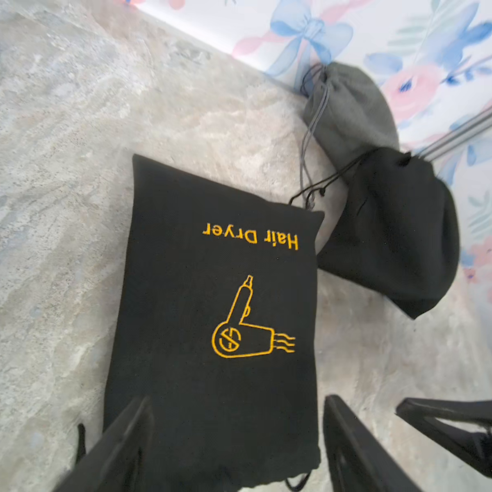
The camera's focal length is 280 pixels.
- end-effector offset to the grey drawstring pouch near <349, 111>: right: 0.162 m, up: 0.077 m, forward: 0.381 m
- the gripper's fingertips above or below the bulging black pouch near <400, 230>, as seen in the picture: below
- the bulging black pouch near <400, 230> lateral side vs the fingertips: right
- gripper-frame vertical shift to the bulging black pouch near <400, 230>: down: 0.044 m
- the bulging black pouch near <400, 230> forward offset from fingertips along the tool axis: 0.250 m
